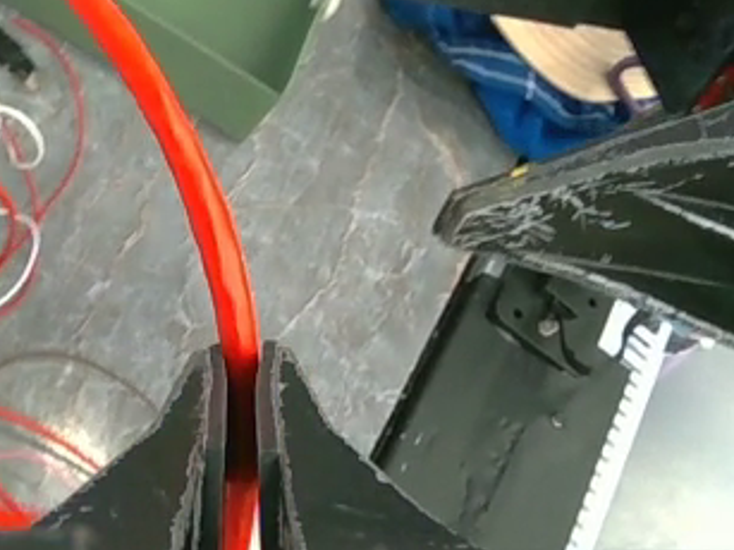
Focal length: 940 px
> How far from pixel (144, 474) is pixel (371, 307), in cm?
44
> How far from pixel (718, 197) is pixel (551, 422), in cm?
38
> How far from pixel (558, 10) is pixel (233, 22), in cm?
31
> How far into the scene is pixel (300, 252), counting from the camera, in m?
0.51
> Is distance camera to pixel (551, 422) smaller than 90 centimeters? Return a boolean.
true
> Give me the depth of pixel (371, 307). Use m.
0.53
